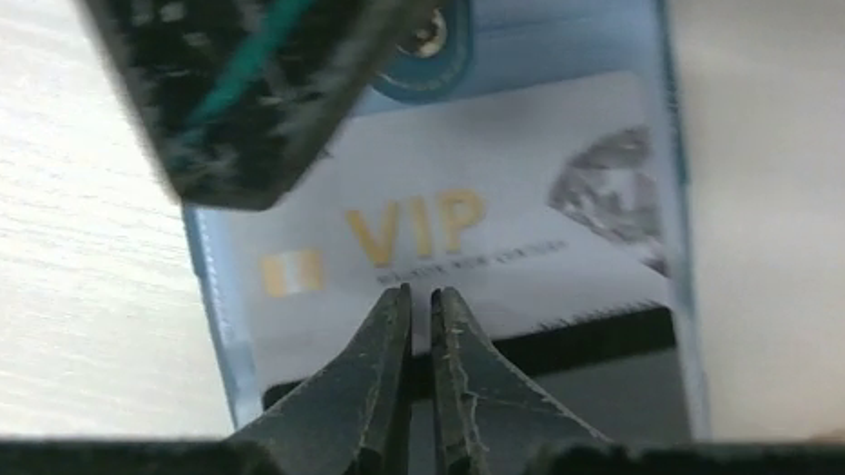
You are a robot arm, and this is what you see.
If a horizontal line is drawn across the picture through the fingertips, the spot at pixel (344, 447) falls below it.
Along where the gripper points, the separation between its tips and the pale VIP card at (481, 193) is 18 mm.
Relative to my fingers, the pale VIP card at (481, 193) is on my right.
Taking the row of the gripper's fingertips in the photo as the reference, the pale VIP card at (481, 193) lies above it.
